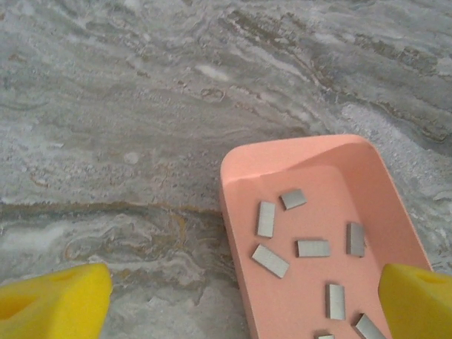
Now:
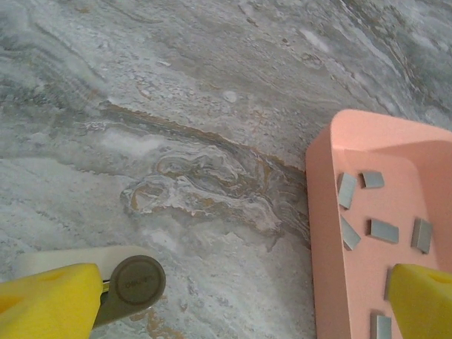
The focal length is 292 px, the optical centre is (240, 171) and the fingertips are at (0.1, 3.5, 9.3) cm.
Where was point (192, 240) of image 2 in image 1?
[113, 318]
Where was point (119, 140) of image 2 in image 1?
[20, 239]
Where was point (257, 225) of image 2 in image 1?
[180, 281]
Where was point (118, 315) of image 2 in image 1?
out of view
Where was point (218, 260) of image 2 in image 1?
[144, 330]
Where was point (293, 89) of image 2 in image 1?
[197, 130]
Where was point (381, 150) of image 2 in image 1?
[297, 165]
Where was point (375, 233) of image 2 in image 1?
[303, 253]
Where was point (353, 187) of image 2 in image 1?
[273, 213]
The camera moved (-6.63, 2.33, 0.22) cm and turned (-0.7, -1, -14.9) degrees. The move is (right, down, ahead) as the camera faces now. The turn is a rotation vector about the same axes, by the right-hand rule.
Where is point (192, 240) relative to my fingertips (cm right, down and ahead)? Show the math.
Same point in image 1: (113, 318)
Lens distortion: small
With the camera's turn undone = (113, 318) rotated by (0.7, 1, 14.9) degrees = (87, 276)
Disparity in x = 87 − 192 = -105 px
Pixels from centre = 87 − 240 = -153 px
Depth = (focal length × move right − pixels from centre × move ahead) / disparity = (292 × (-6.63) − (-153) × 0.22) / (-105) = (-1935.96 − (-33.66)) / (-105) = -1902.3 / (-105) = 18.1 cm
Right of the camera = (x − centre x) × depth / focal length = (192 − 240) × 18.1 / 292 = -3.0 cm
Down from the camera = (y − centre y) × depth / focal length = (240 − 171) × 18.1 / 292 = 4.3 cm
Offset = (right, down, depth) − fingertips = (-3.0, 4.3, 18.1) − (0.1, 3.5, 9.3) = (-3.1, 0.8, 8.8) cm
Would the fingertips close on that exact spot? no
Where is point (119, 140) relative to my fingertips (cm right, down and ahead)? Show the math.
Same point in image 1: (20, 239)
Lens distortion: small
With the camera's turn undone = (20, 239) rotated by (0.7, 1, 14.9) degrees = (19, 177)
Disparity in x = 19 − 119 = -100 px
Pixels from centre = 19 − 240 = -221 px
Depth = (focal length × move right − pixels from centre × move ahead) / disparity = (292 × (-6.63) − (-221) × 0.22) / (-100) = (-1935.96 − (-48.62)) / (-100) = -1887.34 / (-100) = 18.9 cm
Right of the camera = (x − centre x) × depth / focal length = (119 − 240) × 18.9 / 292 = -7.8 cm
Down from the camera = (y − centre y) × depth / focal length = (140 − 171) × 18.9 / 292 = -2.0 cm
Offset = (right, down, depth) − fingertips = (-7.8, -2.0, 18.9) − (0.1, 3.5, 9.3) = (-7.9, -5.5, 9.6) cm
Would the fingertips close on that exact spot? no
